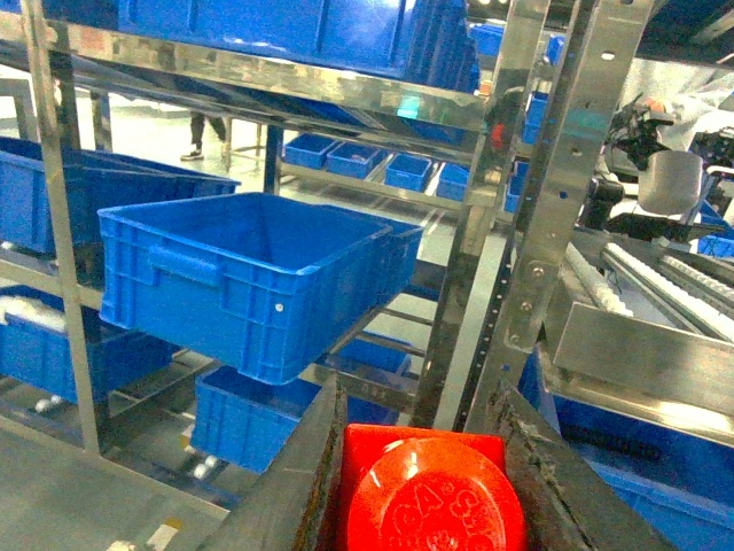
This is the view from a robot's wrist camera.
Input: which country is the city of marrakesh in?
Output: morocco
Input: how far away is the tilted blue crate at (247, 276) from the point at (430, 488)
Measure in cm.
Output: 54.7
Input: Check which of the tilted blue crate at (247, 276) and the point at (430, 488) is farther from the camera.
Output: tilted blue crate
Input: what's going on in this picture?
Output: a gripper is holding a round-topped red item with raised lettering, with blue plastic bins on metal shelving behind it and a roller track off to the right.
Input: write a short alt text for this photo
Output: A gripper holds a shiny red object in front of metal racks filled with blue plastic crates.
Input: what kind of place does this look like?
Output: a factory or warehouse
